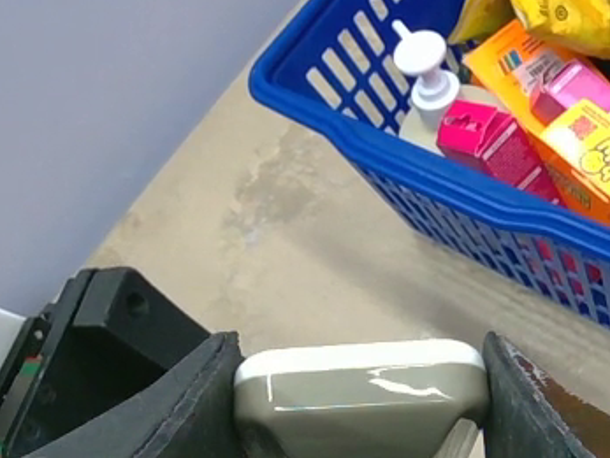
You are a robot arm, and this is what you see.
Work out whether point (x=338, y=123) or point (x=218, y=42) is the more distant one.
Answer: point (x=218, y=42)
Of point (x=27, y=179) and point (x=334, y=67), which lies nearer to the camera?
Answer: point (x=334, y=67)
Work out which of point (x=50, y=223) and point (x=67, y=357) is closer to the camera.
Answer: point (x=67, y=357)
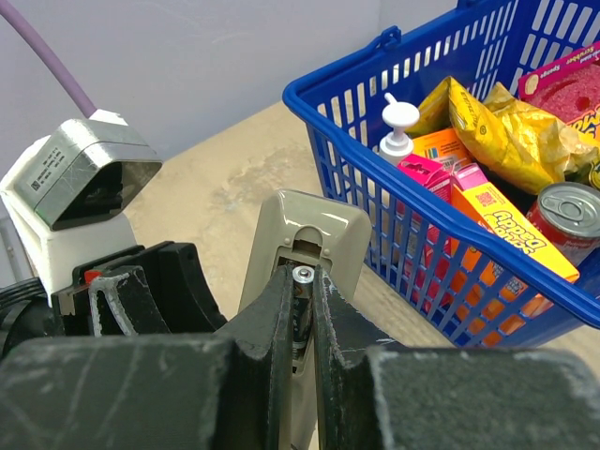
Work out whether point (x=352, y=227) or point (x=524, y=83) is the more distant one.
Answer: point (x=524, y=83)
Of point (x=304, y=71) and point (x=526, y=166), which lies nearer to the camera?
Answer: point (x=526, y=166)
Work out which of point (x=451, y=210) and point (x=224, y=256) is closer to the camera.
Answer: point (x=451, y=210)
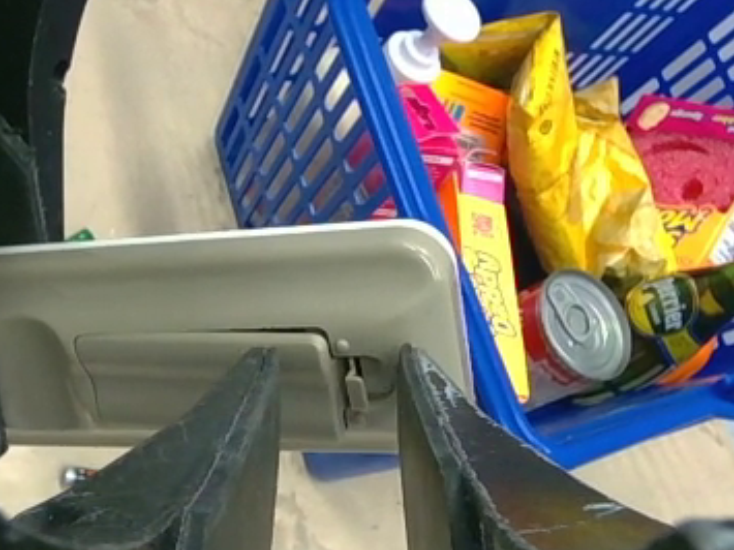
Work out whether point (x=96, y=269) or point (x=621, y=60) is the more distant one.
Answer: point (x=621, y=60)
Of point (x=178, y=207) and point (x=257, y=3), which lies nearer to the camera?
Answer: point (x=178, y=207)
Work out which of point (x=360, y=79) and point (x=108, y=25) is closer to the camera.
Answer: point (x=360, y=79)
